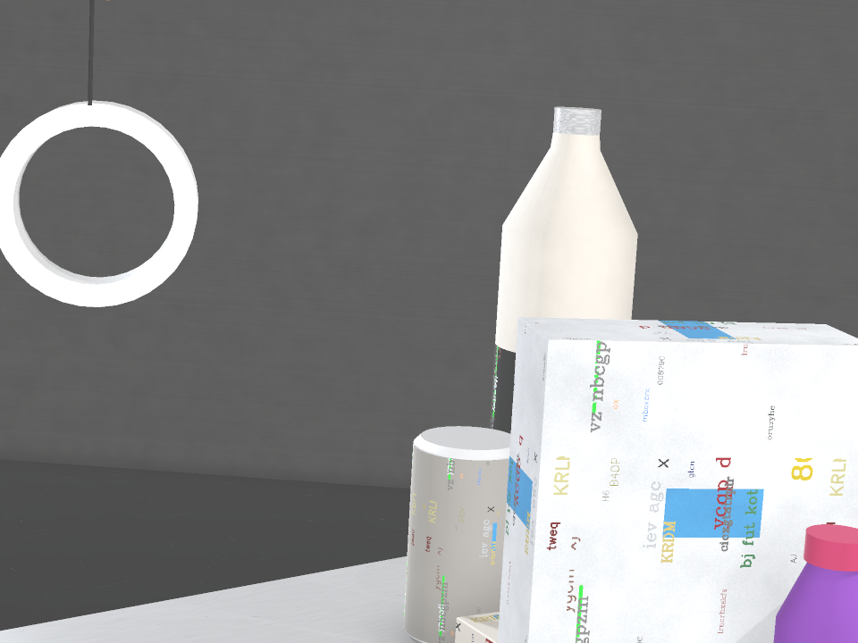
Estimate the true distance between the can at (455, 529) and the surface at (499, 477). I need it in m. Tell me briefly. Roughly 0.04 m in a straight line.
Estimate the true distance between the surface at (716, 511) and the surface at (775, 45). I need it in m. Tell me briefly. Roughly 3.17 m in a straight line.
Estimate the true distance between the surface at (848, 510) and the surface at (726, 172). I need it in m. Tell me briefly. Roughly 3.13 m in a straight line.
Estimate the true distance between the surface at (249, 526) and the surface at (727, 137). I need it in m. Tell me briefly. Roughly 1.37 m in a straight line.
The can at (455, 529) is less than 0.8 m from camera, true? (yes/no) no
Let me know the depth of the surface at (775, 45). I need it in m. Answer in a sentence. It's 3.86 m away.
